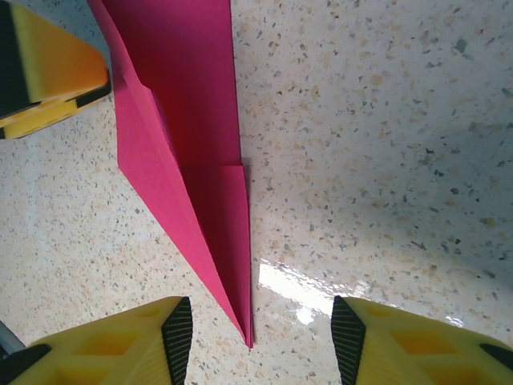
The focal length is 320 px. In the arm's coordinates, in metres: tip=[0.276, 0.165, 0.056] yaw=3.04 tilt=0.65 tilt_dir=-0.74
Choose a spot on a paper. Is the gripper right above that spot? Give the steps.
Paper: at (171, 50)
Spot straight below the gripper: (322, 266)
Gap right in the image ≈ -0.078 m
Gap up in the image ≈ 0.103 m
Image right, in the arm's axes = (cos(yaw), sin(yaw)) = (cos(3.04), sin(3.04)) = (-0.995, 0.101)
Image up, in the arm's axes = (-sin(yaw), cos(yaw)) = (-0.101, -0.995)
Move = gap right × image right + gap up × image up = -0.078 × (-0.995, 0.101) + 0.103 × (-0.101, -0.995) = (0.067, -0.110) m
Target = tip + move = (0.276, 0.165) + (0.067, -0.110) = (0.343, 0.055) m
Distance to move = √(0.067² + (-0.110)²) = 0.129 m
Lined up (within 0.02 m)? 0.129 ≥ 0.02, so no
